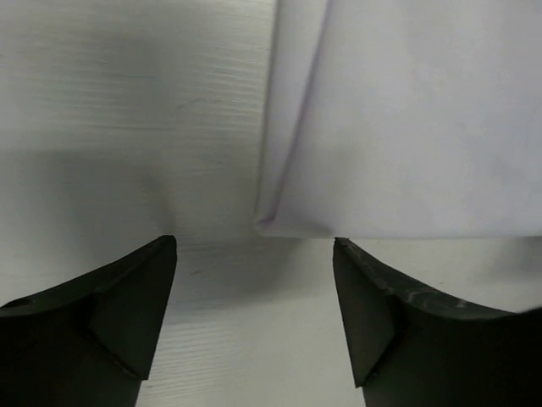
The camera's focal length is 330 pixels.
Does the spot at pixel (33, 291) lie farther from the camera than the spot at pixel (141, 50)? Answer in JSON.
=> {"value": true}
The spot at pixel (398, 229) and the spot at pixel (62, 298): which of them is farther from the lens? Answer in JSON.
=> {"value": "spot at pixel (398, 229)"}
How far from the spot at pixel (115, 228) is the spot at pixel (33, 291) (cm)? Answer in JSON.
=> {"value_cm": 5.1}
For this image, determine the depth of the spot at pixel (395, 80). Answer in cm. Answer in JSON.
=> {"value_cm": 14.1}
